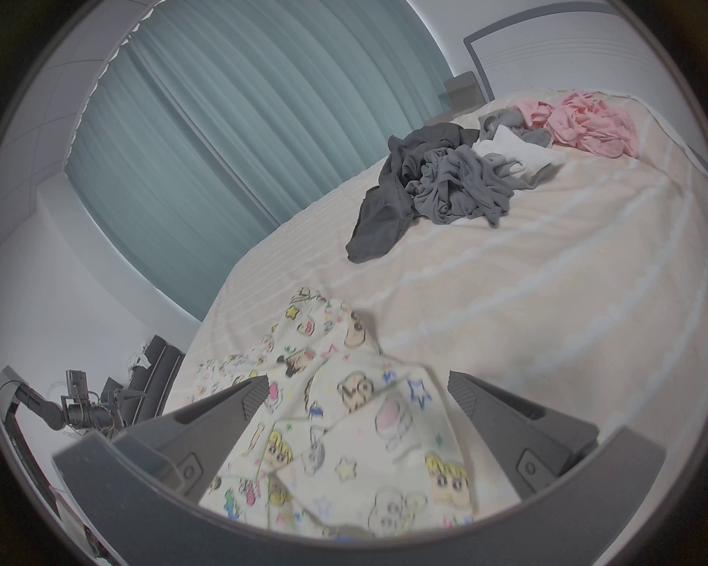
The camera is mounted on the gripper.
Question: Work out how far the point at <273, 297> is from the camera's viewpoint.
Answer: 0.464 meters.

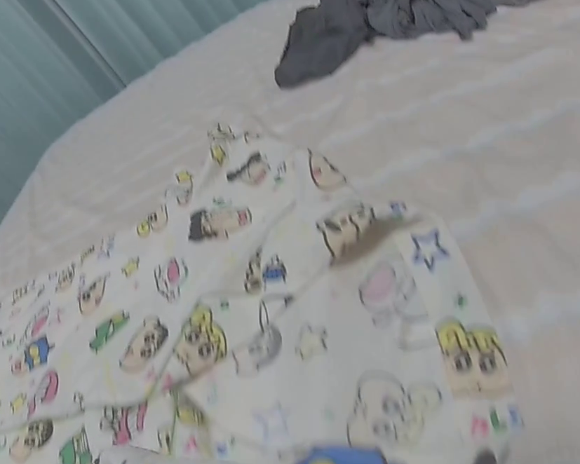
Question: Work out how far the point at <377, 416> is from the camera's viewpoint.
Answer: 0.175 meters.

